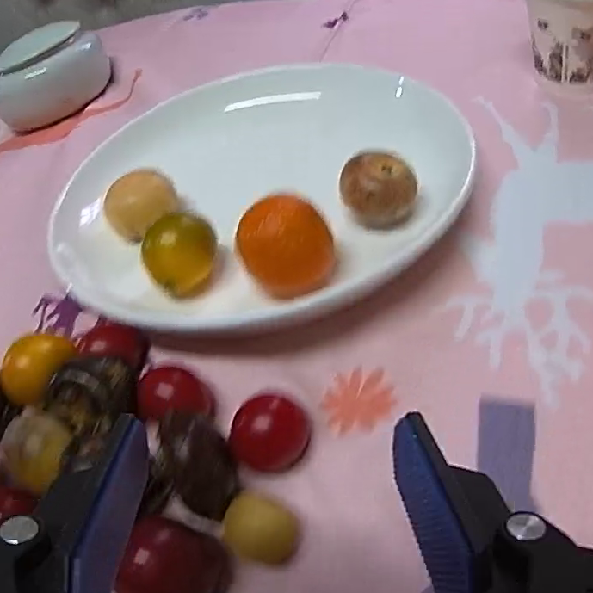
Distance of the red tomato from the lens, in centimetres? 19.3 centimeters
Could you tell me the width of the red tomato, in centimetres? 3.0 centimeters
